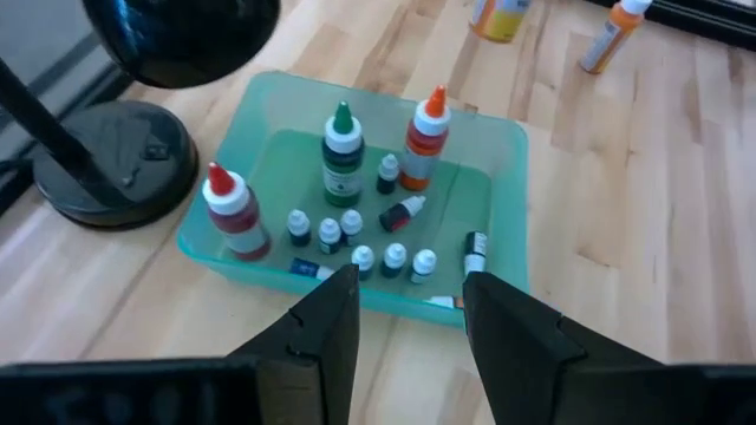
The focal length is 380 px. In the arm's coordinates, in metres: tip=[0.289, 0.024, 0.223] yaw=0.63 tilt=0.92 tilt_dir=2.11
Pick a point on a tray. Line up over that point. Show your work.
Tray: at (496, 177)
Going straight down, the gripper lands at: (362, 393)
Error right in the image: about 0.130 m
Error up in the image: about 0.200 m
Image right, in the arm's axes = (cos(yaw), sin(yaw)) = (cos(0.63), sin(0.63)) = (0.808, 0.589)
Image up, in the arm's axes = (-sin(yaw), cos(yaw)) = (-0.589, 0.808)
Move = error right * image right + error up * image up = 0.130 * (0.808, 0.589) + 0.200 * (-0.589, 0.808) = (-0.013, 0.238) m
Goal = tip + move = (0.289, 0.024) + (-0.013, 0.238) = (0.276, 0.262) m
Length of the move = sqrt((-0.013)^2 + 0.238^2) = 0.238 m
Lined up before moving (within 0.02 m)? 0.238 >= 0.02, so no
